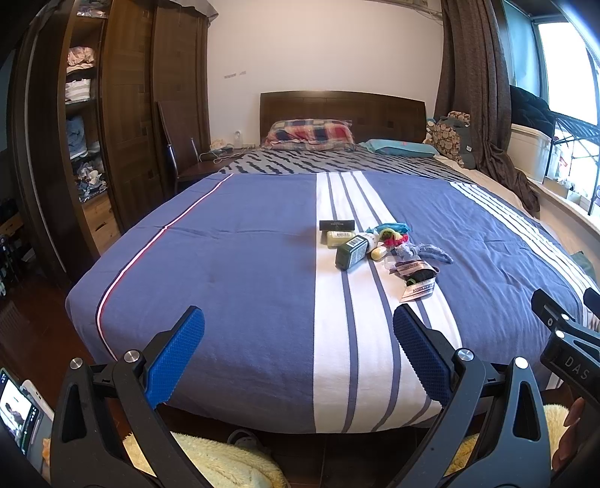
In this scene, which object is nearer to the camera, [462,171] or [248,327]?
[248,327]

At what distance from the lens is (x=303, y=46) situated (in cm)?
148.6

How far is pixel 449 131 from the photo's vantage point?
1.378 meters

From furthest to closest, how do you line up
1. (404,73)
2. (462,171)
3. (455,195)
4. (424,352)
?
(404,73)
(462,171)
(455,195)
(424,352)

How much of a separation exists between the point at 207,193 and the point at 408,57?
6.751 ft

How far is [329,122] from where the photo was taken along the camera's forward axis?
152.6 cm

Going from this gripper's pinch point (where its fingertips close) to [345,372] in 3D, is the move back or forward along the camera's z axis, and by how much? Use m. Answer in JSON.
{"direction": "forward", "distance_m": 0.105}

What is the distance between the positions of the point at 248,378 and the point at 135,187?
147.2cm

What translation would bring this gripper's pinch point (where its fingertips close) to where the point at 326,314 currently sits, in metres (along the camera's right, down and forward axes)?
(0.034, 0.063, 0.171)

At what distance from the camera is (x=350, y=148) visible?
149.9 cm

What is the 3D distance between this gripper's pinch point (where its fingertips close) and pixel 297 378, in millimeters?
165

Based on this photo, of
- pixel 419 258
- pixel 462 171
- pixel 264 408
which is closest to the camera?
pixel 264 408

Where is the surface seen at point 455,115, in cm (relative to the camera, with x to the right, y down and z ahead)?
(127.5, -105.0, 138.4)

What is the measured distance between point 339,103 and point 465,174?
3.822 feet

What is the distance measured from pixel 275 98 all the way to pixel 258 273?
1.860 m

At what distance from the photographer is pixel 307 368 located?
9.53 inches

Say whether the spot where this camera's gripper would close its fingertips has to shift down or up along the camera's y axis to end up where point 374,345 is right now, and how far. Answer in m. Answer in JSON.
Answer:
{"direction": "down", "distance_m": 0.093}

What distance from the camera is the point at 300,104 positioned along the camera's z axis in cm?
171.9

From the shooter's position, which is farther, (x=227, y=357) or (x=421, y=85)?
(x=421, y=85)

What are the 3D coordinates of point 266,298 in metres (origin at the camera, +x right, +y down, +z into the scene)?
(-0.051, 0.084, 0.334)

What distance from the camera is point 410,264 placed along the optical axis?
34.4 centimetres

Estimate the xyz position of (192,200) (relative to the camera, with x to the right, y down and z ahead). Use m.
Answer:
(-0.365, -0.140, 0.710)

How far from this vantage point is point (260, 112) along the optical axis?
177.6 cm

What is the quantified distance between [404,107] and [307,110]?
860 millimetres

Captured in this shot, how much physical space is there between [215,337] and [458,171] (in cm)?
157.5

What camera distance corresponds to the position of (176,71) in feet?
4.144

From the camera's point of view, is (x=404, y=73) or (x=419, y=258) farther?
(x=404, y=73)
